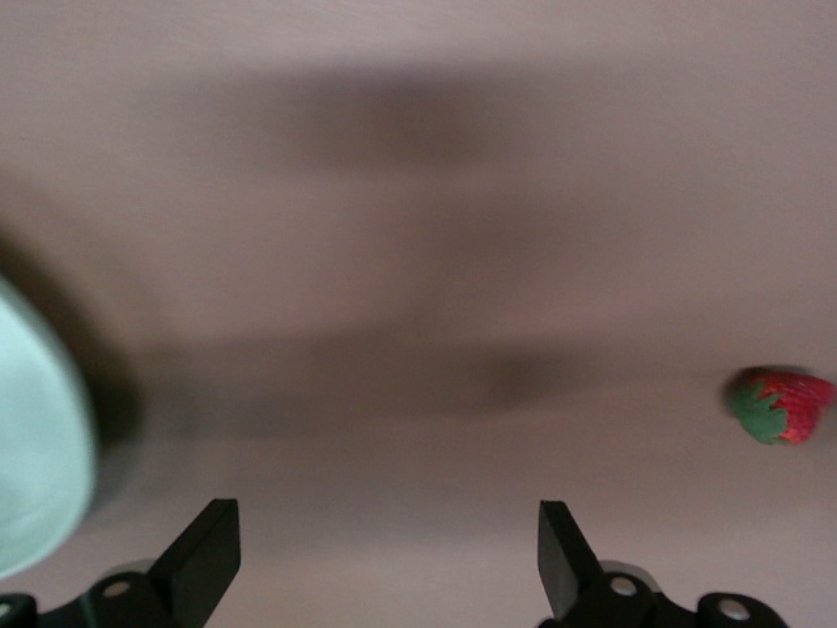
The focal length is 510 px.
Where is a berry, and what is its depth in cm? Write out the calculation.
Position in the image: (781, 404)
Edge pixels: (753, 437), (793, 369)
Apparent size = √((793 - 753)² + (437 - 369)²) = 79 px
Real size ≈ 3.5 cm
Distance = focal length · real size / apparent size = 510 · 3.5 / 79 = 22.6 cm
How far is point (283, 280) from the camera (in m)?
0.196
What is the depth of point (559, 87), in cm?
16.8
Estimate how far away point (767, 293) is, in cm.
20.8
